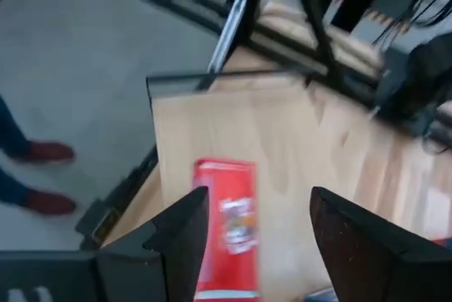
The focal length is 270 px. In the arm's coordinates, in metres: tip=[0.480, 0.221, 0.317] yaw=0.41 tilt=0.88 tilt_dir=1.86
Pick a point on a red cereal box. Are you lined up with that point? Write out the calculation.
Red cereal box: pixel (228, 281)
Spot straight below the gripper: (240, 231)
Gap right in the picture ≈ -0.007 m
Gap up in the picture ≈ -0.026 m
Picture right, in the arm's axes = (cos(yaw), sin(yaw)) = (cos(0.41), sin(0.41)) = (0.917, 0.399)
Picture up, in the arm's axes = (-sin(yaw), cos(yaw)) = (-0.399, 0.917)
Move = gap right × picture right + gap up × picture up = -0.007 × (0.917, 0.399) + (-0.026) × (-0.399, 0.917) = (0.004, -0.027) m
Target = tip + move = (0.480, 0.221) + (0.004, -0.027) = (0.484, 0.194) m
Distance to move = √(0.004² + (-0.027)²) = 0.027 m
Lined up (within 0.02 m)? 0.027 ≥ 0.02, so no
